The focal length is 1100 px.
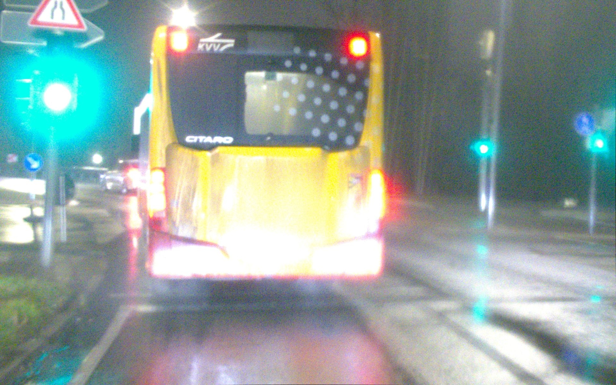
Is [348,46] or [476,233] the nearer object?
[348,46]

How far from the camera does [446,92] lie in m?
57.5

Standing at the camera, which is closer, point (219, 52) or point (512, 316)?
point (219, 52)

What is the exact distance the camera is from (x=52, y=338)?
9580 mm

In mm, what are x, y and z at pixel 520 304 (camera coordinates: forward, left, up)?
(12777, -2492, -1339)

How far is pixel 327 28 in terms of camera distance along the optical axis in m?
11.1

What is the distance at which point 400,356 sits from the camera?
9139mm

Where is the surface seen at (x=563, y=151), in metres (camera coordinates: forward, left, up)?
(30.44, -7.14, 1.02)

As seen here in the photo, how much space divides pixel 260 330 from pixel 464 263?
759 centimetres

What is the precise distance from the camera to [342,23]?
434 inches

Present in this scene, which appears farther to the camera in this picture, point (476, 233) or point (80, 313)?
point (476, 233)

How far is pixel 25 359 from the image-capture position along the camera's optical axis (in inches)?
336

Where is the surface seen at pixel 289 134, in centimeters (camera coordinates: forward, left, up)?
(1106, 17, 54)

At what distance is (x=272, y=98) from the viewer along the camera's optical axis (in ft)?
36.1

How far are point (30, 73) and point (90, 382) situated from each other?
9210 millimetres

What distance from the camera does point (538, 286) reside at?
14.6 meters

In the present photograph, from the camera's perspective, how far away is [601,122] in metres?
30.3

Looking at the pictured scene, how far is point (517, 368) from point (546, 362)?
0.44m

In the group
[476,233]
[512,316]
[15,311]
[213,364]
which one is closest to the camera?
[15,311]

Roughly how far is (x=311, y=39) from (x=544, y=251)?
34.9 feet

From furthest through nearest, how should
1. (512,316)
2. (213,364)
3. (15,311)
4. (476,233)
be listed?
(476,233), (512,316), (213,364), (15,311)

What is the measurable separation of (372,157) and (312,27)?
144 centimetres

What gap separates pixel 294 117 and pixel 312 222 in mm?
1061
